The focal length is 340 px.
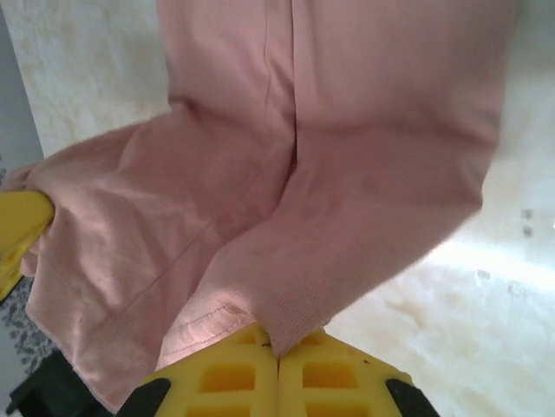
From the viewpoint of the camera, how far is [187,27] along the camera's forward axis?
0.230 meters

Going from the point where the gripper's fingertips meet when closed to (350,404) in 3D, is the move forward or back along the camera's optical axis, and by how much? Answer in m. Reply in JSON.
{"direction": "back", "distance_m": 0.035}

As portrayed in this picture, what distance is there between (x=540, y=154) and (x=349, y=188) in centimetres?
8.4

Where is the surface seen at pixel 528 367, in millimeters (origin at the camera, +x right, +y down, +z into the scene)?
(132, 81, 177)

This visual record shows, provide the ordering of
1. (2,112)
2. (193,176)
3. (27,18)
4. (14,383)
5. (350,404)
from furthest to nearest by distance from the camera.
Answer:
(14,383)
(2,112)
(27,18)
(193,176)
(350,404)

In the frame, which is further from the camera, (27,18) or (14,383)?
(14,383)

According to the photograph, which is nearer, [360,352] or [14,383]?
[360,352]

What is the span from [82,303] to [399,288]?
0.583 feet

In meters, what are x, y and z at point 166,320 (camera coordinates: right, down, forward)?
(-0.061, 0.059, 0.185)

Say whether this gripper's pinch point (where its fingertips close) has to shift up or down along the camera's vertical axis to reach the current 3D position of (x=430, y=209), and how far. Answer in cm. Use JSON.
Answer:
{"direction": "up", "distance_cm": 3.6}

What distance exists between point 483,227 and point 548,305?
0.154ft

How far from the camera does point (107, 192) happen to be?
0.579ft

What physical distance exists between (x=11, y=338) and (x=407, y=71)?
2.332 feet

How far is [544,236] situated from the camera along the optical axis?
6.09 inches

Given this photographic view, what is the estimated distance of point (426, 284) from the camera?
197mm

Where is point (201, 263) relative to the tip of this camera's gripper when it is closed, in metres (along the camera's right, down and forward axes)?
(-0.044, -0.006, 0.101)

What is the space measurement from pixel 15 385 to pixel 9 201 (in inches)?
23.90

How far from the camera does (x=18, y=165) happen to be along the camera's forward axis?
52.2 centimetres

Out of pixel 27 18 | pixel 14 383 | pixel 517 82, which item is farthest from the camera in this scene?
pixel 14 383

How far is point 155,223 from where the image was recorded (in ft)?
0.612

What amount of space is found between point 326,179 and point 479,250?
0.088m

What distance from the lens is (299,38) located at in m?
0.190

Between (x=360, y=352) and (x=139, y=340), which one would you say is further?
(x=139, y=340)

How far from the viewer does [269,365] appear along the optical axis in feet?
0.225

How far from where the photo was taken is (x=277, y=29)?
0.644ft

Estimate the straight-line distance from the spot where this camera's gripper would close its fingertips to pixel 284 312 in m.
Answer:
0.016

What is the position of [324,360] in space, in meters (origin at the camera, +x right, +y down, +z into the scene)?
(0.010, 0.031, 0.071)
